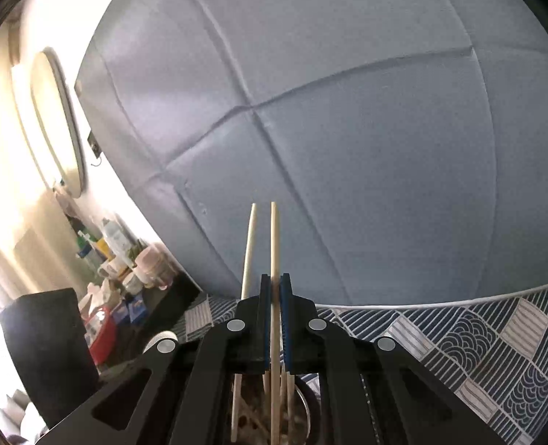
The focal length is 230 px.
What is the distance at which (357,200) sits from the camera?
20.9 cm

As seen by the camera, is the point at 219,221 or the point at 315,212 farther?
the point at 219,221

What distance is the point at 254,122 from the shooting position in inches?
7.97

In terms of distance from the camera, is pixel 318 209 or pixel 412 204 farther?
pixel 318 209

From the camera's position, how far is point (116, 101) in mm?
258

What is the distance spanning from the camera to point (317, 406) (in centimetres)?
10.8

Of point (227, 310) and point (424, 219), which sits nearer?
point (424, 219)

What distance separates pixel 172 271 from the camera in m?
0.51

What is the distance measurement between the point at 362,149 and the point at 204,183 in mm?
203

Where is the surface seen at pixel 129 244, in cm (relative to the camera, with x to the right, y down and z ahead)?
(-41.9, 6.2, 55.3)

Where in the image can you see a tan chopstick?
(275,238)

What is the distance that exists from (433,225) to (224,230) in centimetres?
27.9

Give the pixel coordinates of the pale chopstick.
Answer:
(248, 253)

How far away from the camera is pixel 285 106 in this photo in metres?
0.18

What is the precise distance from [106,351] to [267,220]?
1.577 feet

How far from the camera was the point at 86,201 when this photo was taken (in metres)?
0.62

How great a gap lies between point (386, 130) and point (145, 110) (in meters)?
0.30

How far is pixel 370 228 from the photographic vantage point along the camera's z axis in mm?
222

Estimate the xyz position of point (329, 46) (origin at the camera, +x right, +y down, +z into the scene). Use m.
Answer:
(0.044, -0.137, 0.131)
